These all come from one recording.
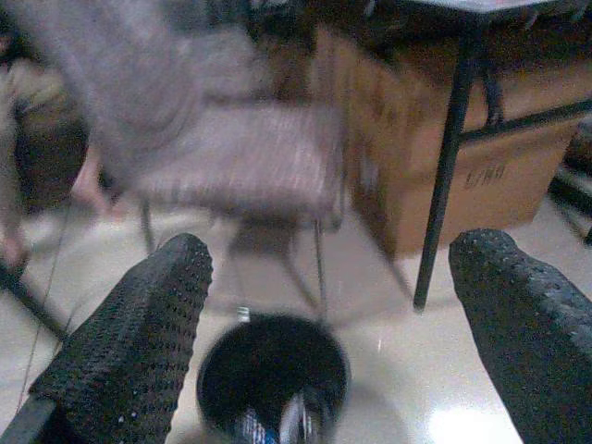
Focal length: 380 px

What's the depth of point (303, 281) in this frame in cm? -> 102.6
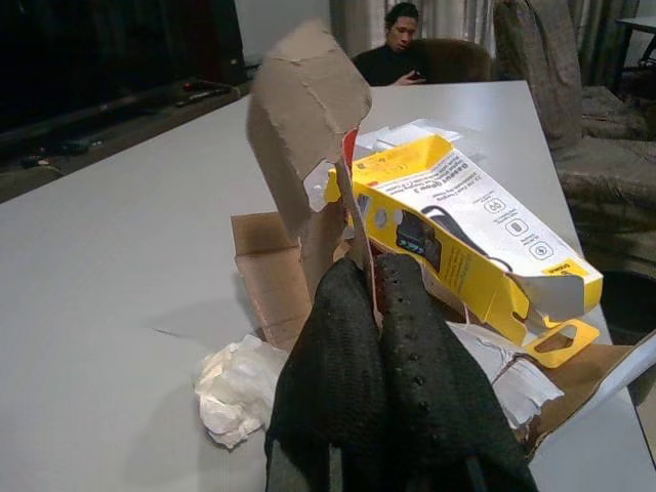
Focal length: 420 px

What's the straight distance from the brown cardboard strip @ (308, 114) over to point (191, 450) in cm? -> 17.8
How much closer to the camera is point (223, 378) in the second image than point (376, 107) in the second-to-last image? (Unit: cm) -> 72.3
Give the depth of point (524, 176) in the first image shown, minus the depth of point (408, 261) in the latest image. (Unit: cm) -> 90.0
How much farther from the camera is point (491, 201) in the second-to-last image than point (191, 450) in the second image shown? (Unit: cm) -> 81.2
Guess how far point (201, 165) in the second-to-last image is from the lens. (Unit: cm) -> 76.6
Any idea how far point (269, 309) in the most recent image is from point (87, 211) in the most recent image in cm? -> 37.4
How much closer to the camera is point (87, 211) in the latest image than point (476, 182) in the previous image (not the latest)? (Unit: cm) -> 45.1
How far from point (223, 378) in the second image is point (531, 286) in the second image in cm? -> 15.8
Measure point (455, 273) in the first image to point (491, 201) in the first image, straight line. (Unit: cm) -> 103.6
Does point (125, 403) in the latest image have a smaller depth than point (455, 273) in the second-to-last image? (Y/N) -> N
